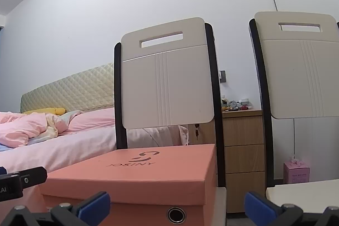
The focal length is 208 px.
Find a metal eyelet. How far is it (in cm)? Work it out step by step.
Position in the image: (176, 215)
Edges: (166, 215), (186, 215)
Size in pixels = 186 - 166 = 20 px
Physical size ≈ 2.6 cm
Depth = focal length * physical size / size in pixels = 208 * 2.6 / 20 = 27.0 cm
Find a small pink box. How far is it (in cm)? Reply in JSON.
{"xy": [296, 171], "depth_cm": 104.8}
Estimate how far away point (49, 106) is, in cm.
166.8
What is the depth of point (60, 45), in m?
1.684
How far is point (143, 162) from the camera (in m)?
0.382
